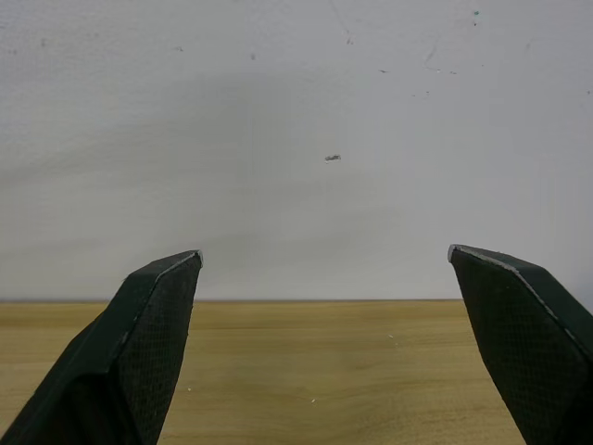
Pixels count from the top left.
(1) From this vantage point, how far off is pixel column 513, row 64, in inches? Digits only.
Solution: 8.0
(2) depth from camera for pixel column 149, row 92
Use inches. Digits only.
Solution: 7.6
(3) Is pixel column 395, row 339 less than 20 inches away from where the picture was taken?
Solution: Yep.
(4) Please give distance of pixel column 395, row 339 from pixel column 513, row 64. Use inches. Digits only.
Solution: 6.8
(5) Find the depth of pixel column 140, row 290. Use inches. Digits only.
Solution: 2.8
(6) Distance from camera to pixel column 552, row 304: does it exceed 1.4 inches?
Solution: Yep.
(7) How far do you reckon pixel column 188, row 291 is from pixel column 552, row 304, in inches? Digits only.
Solution: 3.1
(8) Estimate the distance between the camera and pixel column 188, row 291. Use inches. Digits only.
Solution: 3.6
